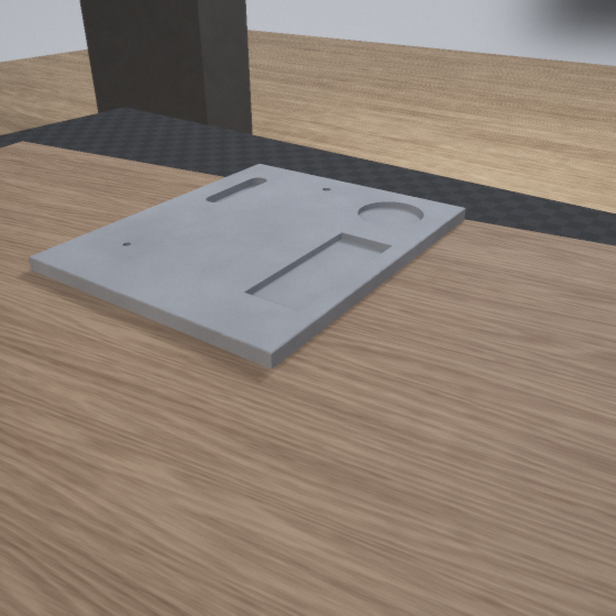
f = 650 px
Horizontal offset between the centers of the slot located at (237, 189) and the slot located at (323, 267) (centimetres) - 13 cm
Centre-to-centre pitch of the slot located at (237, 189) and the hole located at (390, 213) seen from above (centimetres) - 11 cm
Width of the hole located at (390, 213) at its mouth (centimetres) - 4 cm
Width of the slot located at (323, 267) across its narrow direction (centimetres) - 3 cm
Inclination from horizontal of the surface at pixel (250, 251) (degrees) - 0 deg
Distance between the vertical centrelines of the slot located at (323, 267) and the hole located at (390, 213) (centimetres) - 9 cm
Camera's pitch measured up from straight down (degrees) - 60 deg
